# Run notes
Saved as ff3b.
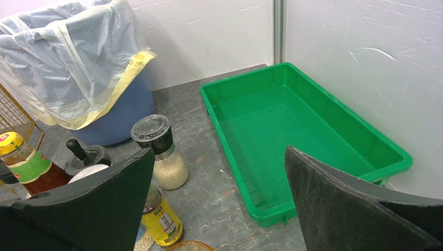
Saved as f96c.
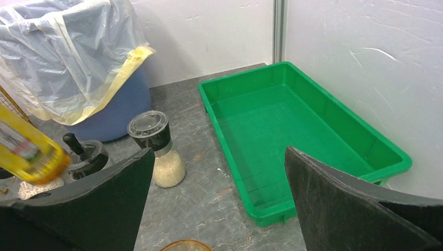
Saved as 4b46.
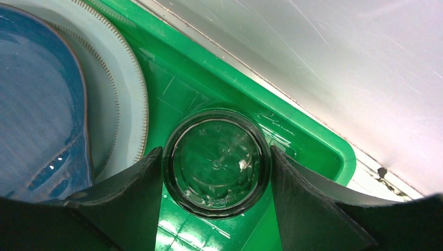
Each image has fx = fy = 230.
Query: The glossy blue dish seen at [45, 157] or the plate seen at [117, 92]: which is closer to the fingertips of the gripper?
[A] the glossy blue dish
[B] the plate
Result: B
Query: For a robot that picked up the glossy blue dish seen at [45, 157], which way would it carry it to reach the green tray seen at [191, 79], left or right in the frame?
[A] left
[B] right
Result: B
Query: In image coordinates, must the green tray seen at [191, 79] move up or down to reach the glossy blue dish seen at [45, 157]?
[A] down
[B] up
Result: A
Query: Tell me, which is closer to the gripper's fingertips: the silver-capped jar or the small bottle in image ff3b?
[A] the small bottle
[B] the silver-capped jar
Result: B
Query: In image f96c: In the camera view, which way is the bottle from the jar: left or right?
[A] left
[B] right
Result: A
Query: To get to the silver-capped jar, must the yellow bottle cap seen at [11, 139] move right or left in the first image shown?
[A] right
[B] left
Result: A
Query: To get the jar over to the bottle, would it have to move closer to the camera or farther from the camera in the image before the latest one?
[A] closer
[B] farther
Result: A
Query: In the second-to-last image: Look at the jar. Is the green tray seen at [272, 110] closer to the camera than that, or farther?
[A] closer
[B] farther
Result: B
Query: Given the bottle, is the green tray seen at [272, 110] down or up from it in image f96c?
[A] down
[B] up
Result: B
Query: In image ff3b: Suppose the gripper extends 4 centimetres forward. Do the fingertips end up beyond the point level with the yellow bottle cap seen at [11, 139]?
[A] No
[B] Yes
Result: A
